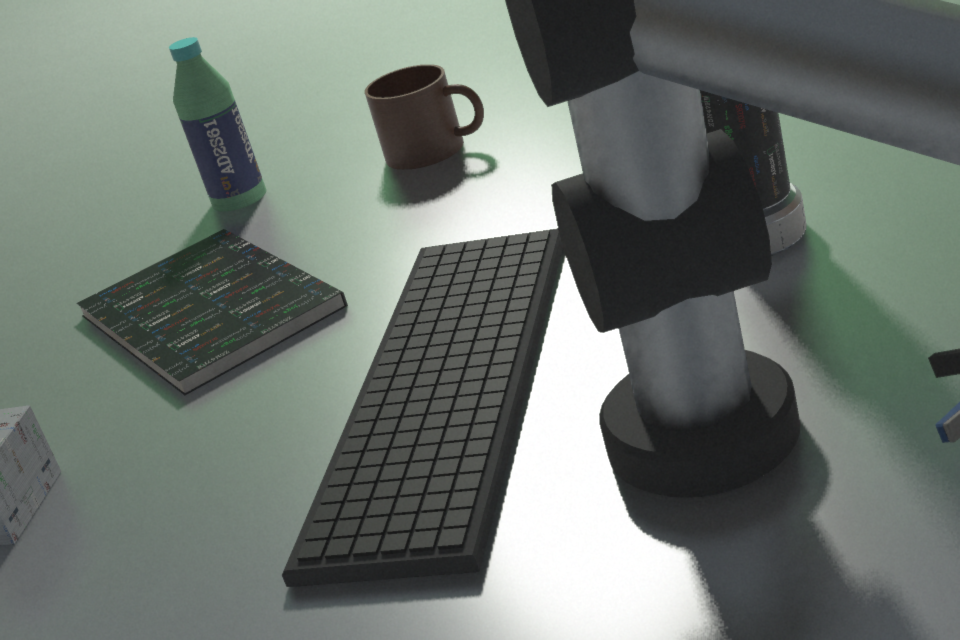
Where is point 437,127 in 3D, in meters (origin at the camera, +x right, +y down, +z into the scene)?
(-0.043, -0.194, 1.481)

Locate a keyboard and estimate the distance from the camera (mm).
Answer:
(433,418), 1046 mm

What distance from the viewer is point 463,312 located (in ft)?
3.842

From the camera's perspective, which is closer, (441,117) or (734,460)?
(734,460)

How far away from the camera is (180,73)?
4.806 ft

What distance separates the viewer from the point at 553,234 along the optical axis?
4.125 ft

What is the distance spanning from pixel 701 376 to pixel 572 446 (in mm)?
134

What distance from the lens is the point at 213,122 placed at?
1.474 meters

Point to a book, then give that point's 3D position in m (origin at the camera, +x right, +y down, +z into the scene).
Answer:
(210, 309), at (-0.237, -0.009, 1.296)

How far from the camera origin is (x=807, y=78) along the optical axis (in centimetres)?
72.6

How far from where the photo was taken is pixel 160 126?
5.953ft

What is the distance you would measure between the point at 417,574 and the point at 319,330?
37.0cm

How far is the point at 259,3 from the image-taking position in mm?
2196

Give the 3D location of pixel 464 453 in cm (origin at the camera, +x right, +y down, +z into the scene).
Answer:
(-1.1, 9.1, 100.4)

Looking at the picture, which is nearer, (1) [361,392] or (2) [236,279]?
(1) [361,392]

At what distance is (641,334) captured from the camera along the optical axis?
89.9 centimetres

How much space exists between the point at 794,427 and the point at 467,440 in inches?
8.84

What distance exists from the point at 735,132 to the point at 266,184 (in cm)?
61.3

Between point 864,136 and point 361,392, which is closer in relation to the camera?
point 864,136
